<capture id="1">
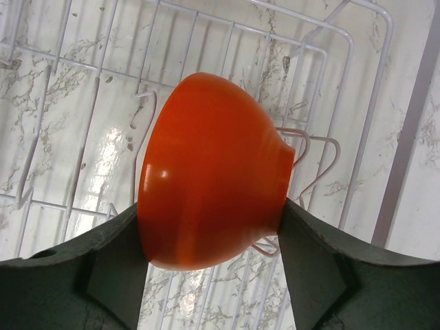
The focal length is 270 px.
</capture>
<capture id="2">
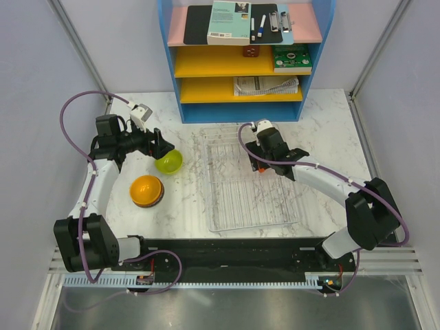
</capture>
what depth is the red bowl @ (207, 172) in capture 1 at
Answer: 10.9 cm
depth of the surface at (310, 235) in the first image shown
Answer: 9.3 cm
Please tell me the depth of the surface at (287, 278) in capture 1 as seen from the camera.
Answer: 12.6 cm
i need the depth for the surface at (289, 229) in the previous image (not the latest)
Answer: 12.0 cm
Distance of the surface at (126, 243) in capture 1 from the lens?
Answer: 10.0 cm
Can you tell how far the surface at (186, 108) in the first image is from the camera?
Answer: 11.2 cm
